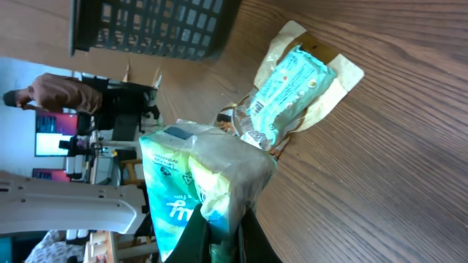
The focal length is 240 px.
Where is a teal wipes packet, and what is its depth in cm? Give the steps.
Position in the image: (301, 77)
Edge pixels: (254, 129), (317, 59)
Apparent span = √((317 − 254)² + (129 − 59)²) = 94 px
Real span ≈ 12.4 cm
Depth = focal length × real span / apparent span = 240 × 12.4 / 94 = 31.7 cm
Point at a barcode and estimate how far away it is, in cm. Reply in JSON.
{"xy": [259, 106], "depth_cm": 33.3}
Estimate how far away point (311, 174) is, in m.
0.315
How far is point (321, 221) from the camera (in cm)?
29.6
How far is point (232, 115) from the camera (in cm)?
41.1
